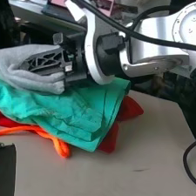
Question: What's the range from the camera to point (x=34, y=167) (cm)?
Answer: 31.9cm

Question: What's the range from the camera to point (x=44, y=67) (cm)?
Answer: 37.5cm

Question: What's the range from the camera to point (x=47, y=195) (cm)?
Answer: 28.3cm

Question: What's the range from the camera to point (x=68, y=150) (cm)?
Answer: 35.5cm

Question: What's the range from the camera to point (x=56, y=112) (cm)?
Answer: 35.8cm

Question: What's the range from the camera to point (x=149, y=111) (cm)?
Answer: 53.7cm

